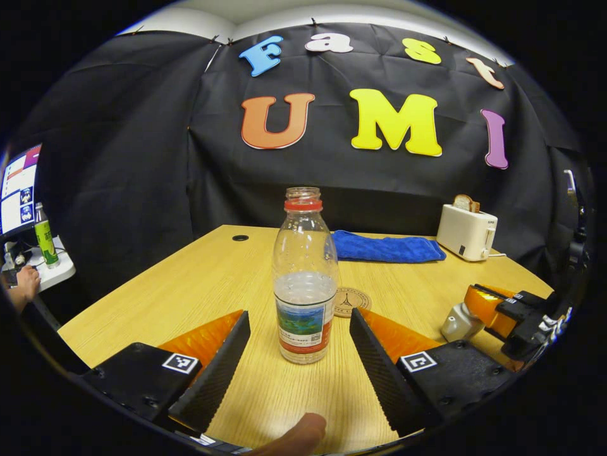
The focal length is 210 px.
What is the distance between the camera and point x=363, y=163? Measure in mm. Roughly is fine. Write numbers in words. five hundred eighty-five millimetres
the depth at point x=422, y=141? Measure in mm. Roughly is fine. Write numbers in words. five hundred sixteen millimetres
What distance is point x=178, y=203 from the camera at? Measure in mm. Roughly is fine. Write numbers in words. six hundred forty-five millimetres
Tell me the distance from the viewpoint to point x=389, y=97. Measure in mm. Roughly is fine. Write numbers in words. four hundred ninety-seven millimetres
